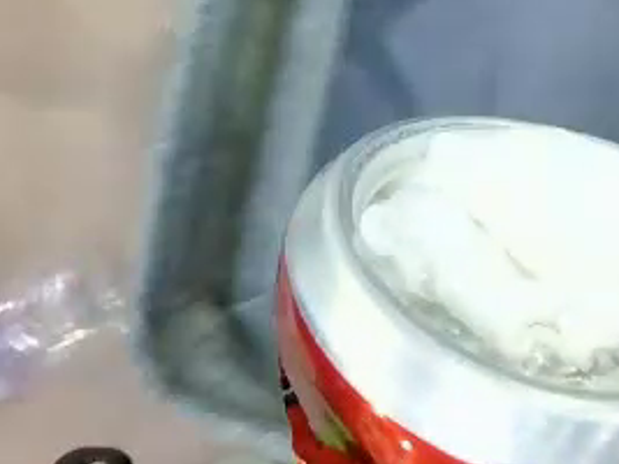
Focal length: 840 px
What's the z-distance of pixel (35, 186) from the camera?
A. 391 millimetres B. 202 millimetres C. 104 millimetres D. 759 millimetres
A
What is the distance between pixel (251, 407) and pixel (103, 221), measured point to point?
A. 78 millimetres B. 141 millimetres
B
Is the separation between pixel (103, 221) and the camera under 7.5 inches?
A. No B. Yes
A
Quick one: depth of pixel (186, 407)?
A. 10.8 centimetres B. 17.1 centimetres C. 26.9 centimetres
C
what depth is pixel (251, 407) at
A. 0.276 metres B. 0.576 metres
A
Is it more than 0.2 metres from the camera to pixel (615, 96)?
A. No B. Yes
B
